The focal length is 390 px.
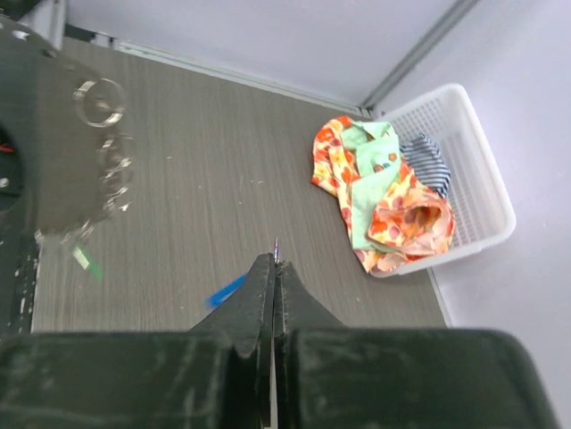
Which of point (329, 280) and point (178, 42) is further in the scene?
point (178, 42)

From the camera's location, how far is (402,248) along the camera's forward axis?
2.287ft

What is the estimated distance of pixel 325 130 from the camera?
0.802 m

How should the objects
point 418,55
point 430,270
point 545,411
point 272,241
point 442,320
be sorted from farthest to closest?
point 418,55 > point 430,270 > point 442,320 > point 272,241 > point 545,411

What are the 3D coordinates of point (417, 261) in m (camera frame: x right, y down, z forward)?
(0.232, 0.083, 0.679)

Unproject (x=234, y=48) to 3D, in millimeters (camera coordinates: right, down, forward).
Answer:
(-110, -356, 832)

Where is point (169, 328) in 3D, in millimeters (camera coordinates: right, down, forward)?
(-153, 150, 503)

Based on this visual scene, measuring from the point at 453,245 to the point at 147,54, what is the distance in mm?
684

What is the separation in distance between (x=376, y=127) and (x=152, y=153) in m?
0.441

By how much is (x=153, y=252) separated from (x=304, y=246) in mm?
261

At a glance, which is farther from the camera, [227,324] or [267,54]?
[267,54]

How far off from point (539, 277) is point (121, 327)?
0.667m

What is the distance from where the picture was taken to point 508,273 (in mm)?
706

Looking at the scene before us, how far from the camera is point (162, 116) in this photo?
2.189 ft

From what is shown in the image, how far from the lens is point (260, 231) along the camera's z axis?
2.138ft

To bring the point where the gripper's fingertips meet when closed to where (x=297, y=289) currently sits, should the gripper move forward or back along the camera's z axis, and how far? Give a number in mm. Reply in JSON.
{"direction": "back", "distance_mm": 43}

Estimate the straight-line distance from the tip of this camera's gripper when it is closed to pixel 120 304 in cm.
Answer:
40.9

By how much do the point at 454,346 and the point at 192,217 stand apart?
0.589m

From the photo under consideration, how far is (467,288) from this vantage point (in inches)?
30.48

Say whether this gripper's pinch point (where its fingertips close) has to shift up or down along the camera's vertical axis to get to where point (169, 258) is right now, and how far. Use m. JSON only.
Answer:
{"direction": "down", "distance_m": 0.043}

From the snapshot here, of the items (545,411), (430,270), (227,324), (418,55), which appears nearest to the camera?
(545,411)

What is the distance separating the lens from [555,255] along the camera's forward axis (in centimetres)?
64.1

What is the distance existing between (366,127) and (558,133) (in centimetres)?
32.9

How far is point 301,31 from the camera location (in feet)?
2.696

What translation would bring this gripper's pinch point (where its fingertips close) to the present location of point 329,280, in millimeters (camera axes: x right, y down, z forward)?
(81, 95, 528)

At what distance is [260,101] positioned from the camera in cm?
81.2
